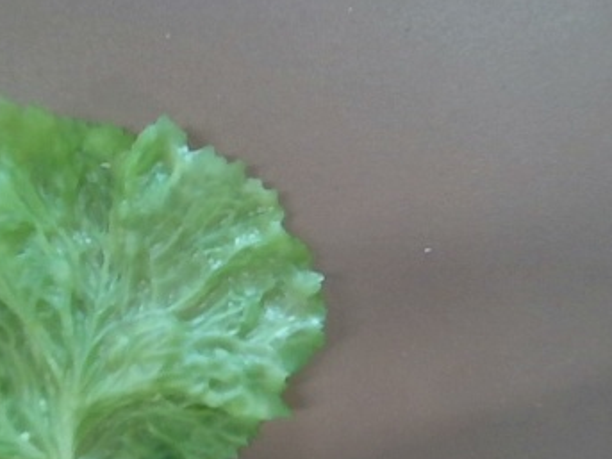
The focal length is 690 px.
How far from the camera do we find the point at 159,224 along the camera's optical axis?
0.189 metres

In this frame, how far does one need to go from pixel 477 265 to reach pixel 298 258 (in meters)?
0.057

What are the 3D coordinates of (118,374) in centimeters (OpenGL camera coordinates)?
(-5.1, -3.9, -18.2)

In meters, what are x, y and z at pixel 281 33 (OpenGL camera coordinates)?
(-0.008, 0.056, -0.205)

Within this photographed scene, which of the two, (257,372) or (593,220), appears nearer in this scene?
(257,372)

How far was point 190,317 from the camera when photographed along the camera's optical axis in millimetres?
191

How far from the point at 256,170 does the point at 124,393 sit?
7.4cm

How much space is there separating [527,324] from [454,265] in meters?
0.031

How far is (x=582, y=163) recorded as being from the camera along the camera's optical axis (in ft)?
0.723

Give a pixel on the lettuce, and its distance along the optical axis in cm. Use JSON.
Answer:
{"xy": [99, 345], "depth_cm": 18.2}

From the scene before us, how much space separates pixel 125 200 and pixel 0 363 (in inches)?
2.29

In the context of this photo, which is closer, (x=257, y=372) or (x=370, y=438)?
(x=257, y=372)

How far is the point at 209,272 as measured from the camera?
19.3 cm

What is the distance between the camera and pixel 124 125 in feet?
0.655

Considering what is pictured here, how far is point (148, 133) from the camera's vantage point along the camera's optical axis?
0.188 meters

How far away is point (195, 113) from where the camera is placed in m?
0.202

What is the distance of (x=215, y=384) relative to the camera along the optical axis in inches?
7.44

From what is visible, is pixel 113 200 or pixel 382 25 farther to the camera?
pixel 382 25
